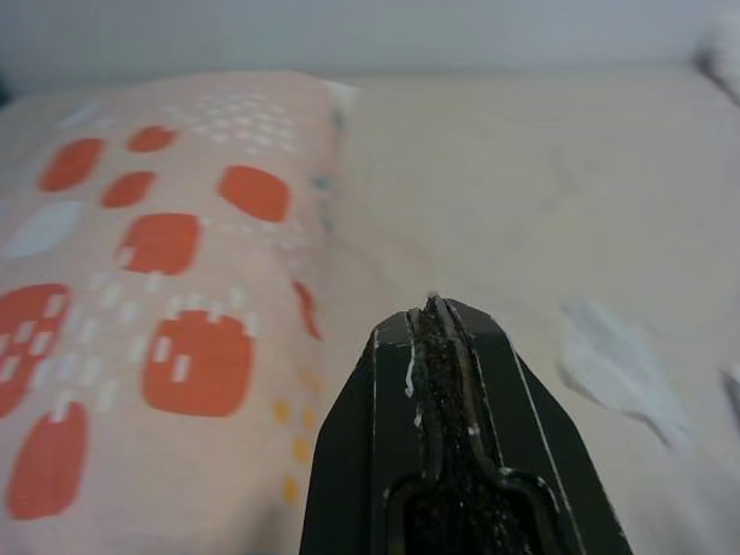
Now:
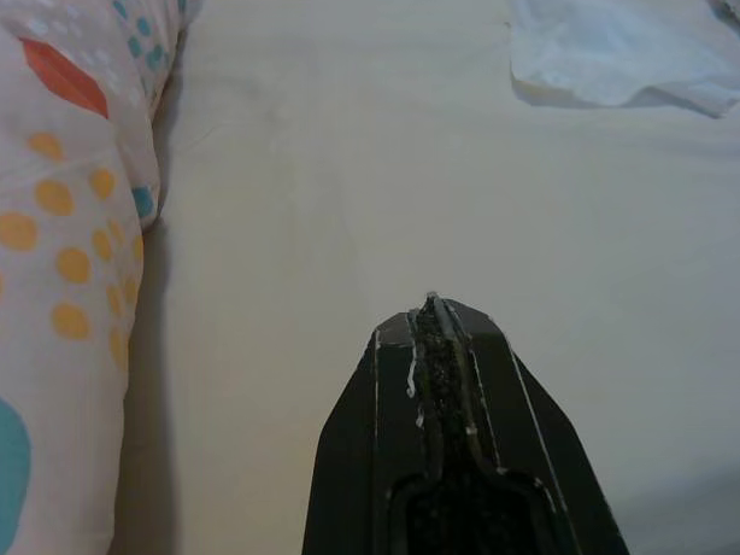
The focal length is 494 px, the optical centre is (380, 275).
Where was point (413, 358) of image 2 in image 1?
on the gripper
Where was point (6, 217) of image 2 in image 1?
[295, 444]
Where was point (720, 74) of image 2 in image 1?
[681, 422]
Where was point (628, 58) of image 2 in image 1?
[633, 383]
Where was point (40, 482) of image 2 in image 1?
out of view
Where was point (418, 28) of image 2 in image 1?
[505, 274]
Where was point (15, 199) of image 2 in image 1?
[297, 429]
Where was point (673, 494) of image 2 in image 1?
out of view
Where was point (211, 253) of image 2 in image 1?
hidden
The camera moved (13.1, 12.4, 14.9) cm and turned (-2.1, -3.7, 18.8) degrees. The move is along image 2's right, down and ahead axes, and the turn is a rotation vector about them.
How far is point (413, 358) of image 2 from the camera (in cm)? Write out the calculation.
Match in image 1: it moves with the camera, so can't triangulate
Depth ≈ 7.6 cm
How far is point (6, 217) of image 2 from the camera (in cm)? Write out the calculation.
Match in image 1: (295, 444)
Lens distortion: small
Corrected for the turn = (295, 444) rotated by (2.1, 3.7, -18.8) degrees = (383, 436)
Parallax in x = 383 − 6 = 377 px
Pixels from centre = 383 − 380 = 3 px
Depth = (focal length × move right − pixels from centre × move ahead) / parallax = (494 × 13.1 − 3 × 14.9) / 377 = (6471.4 − 44.7) / 377 = 6426.7 / 377 = 17.0 cm
